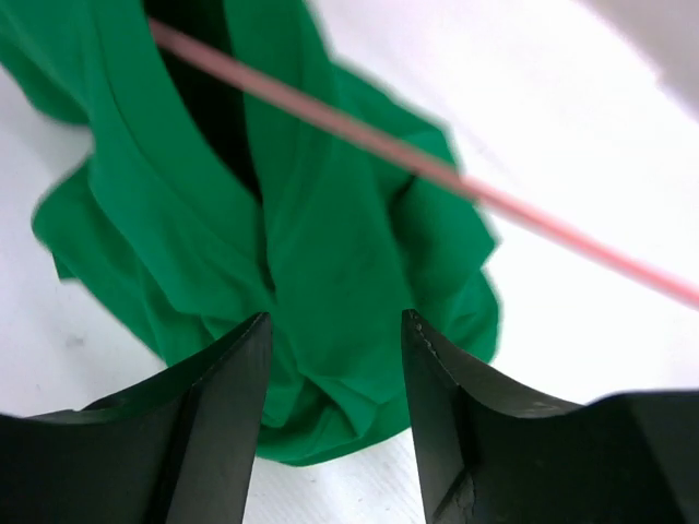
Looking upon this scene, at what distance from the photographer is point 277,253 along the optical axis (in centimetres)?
15.8

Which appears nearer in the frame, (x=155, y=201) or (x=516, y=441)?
(x=516, y=441)

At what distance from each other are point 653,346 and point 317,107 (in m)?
0.32

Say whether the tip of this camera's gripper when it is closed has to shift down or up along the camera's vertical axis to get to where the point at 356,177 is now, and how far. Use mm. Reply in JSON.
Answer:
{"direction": "up", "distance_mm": 51}

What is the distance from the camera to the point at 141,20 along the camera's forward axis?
12.5cm

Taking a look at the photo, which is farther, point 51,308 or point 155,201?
point 51,308

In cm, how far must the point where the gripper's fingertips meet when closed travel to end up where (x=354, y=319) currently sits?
4.1

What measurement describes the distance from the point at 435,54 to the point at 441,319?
0.26 metres

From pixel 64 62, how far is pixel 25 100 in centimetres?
21.2

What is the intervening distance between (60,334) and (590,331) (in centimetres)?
34.9

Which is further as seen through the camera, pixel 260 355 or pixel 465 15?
pixel 465 15

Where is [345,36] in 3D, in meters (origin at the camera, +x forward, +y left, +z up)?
(0.362, 0.005, 0.193)

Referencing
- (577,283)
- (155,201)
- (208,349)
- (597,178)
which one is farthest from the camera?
(597,178)

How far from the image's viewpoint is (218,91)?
0.548ft

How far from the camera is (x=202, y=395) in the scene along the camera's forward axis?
0.261 feet

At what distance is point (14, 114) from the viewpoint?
0.29m

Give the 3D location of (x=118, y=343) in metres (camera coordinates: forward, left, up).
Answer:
(0.254, 0.138, -0.046)

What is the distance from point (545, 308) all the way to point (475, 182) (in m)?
0.11

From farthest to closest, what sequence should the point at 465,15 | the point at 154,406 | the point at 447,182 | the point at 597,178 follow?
the point at 465,15
the point at 597,178
the point at 447,182
the point at 154,406

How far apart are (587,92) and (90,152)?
1.354 feet

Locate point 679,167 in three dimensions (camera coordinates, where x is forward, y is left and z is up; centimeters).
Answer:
(37.8, -29.1, 8.7)

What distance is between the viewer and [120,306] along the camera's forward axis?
0.814ft

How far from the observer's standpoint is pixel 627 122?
386 millimetres

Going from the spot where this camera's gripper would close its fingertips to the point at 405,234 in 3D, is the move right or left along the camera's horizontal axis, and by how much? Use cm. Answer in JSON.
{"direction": "right", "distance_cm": 3.2}

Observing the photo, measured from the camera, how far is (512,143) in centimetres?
35.5

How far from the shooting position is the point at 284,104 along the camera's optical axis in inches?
5.39

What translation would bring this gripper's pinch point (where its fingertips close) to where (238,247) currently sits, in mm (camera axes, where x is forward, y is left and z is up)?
(18, 38, 26)
